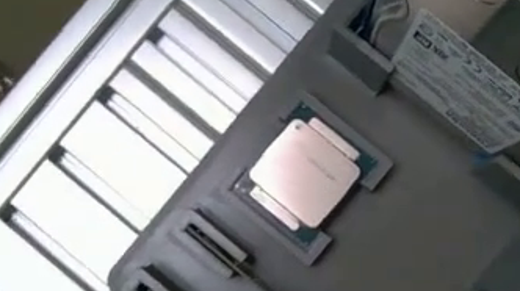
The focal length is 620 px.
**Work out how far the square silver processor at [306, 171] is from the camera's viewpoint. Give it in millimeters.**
294 mm

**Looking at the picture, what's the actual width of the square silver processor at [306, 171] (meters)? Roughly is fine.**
0.04 m

